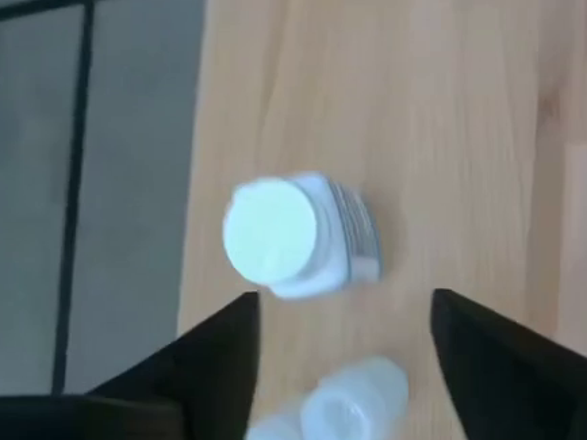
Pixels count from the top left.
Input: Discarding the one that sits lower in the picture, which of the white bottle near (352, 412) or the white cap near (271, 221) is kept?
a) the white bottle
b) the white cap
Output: b) the white cap
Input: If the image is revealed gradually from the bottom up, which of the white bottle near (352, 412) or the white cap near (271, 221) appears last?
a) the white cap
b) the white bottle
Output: a) the white cap
